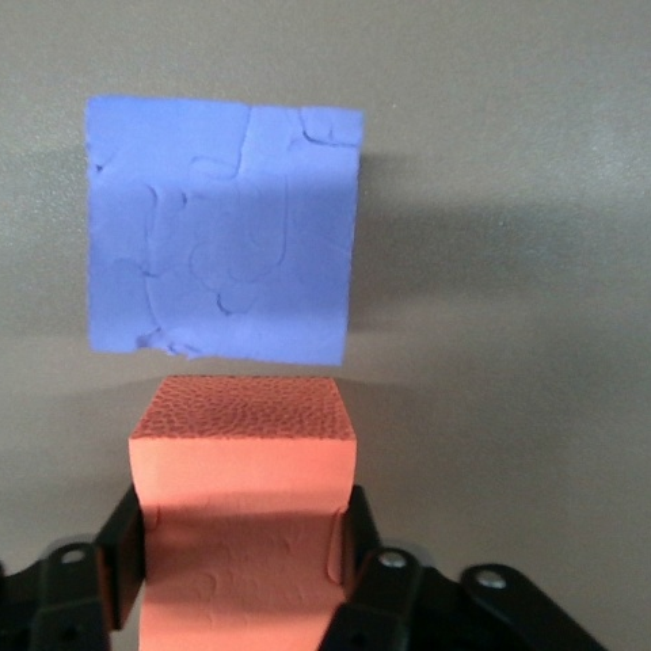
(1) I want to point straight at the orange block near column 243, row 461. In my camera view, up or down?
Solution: up
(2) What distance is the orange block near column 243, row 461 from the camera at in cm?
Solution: 13.2
